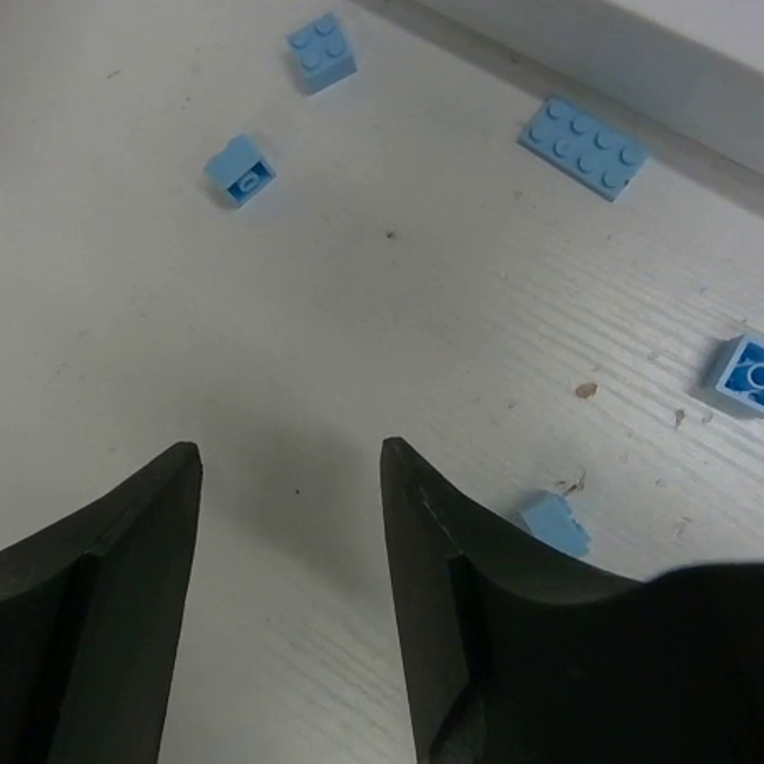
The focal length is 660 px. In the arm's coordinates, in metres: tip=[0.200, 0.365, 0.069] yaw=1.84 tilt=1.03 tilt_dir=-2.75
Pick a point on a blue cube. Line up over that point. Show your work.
Blue cube: at (240, 172)
Spot straight below the gripper: (328, 457)
Error right in the image ≈ -0.021 m
Error up in the image ≈ 0.082 m
Image right, in the arm's axes = (cos(yaw), sin(yaw)) = (cos(1.84), sin(1.84)) = (-0.266, 0.964)
Image up, in the arm's axes = (-sin(yaw), cos(yaw)) = (-0.964, -0.266)
Move = error right * image right + error up * image up = -0.021 * (-0.266, 0.964) + 0.082 * (-0.964, -0.266) = (-0.073, -0.042) m
New position = tip + move = (0.200, 0.365) + (-0.073, -0.042) = (0.127, 0.323) m
Distance to move = sqrt((-0.073)^2 + (-0.042)^2) = 0.084 m
Lined up before moving (within 0.02 m)? 0.084 >= 0.02, so no
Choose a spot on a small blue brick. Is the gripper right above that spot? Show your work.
Small blue brick: at (573, 140)
Spot straight below the gripper: (328, 457)
Error right in the image ≈ 0.072 m
Error up in the image ≈ 0.086 m
Image right, in the arm's axes = (cos(yaw), sin(yaw)) = (cos(1.84), sin(1.84)) = (-0.266, 0.964)
Image up, in the arm's axes = (-sin(yaw), cos(yaw)) = (-0.964, -0.266)
Move = error right * image right + error up * image up = 0.072 * (-0.266, 0.964) + 0.086 * (-0.964, -0.266) = (-0.102, 0.047) m
New position = tip + move = (0.200, 0.365) + (-0.102, 0.047) = (0.098, 0.412) m
Distance to move = sqrt((-0.102)^2 + 0.047^2) = 0.112 m
Lined up (within 0.02 m)? 0.112 >= 0.02, so no
